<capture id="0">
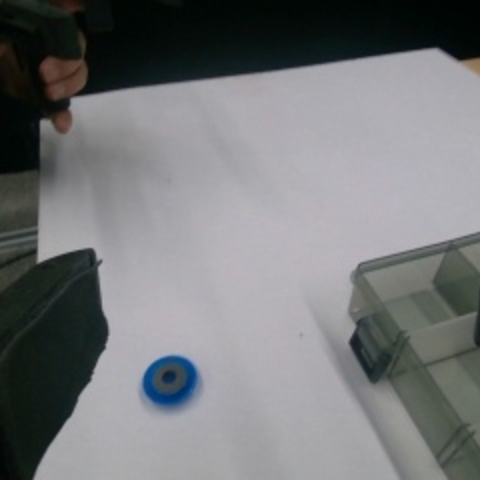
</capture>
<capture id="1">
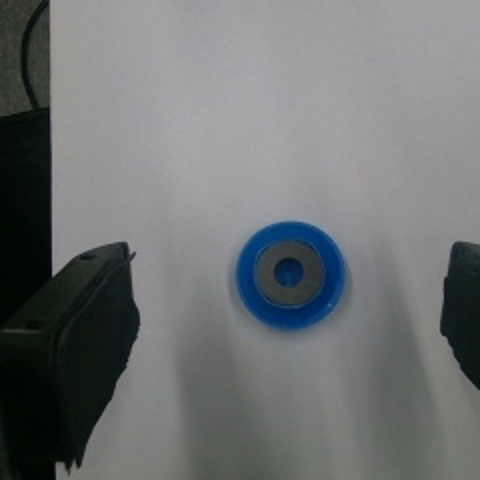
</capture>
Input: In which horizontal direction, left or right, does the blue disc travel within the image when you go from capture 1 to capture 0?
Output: left
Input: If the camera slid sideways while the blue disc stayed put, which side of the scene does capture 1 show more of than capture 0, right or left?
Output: left
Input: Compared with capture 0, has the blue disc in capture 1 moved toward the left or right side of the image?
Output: right
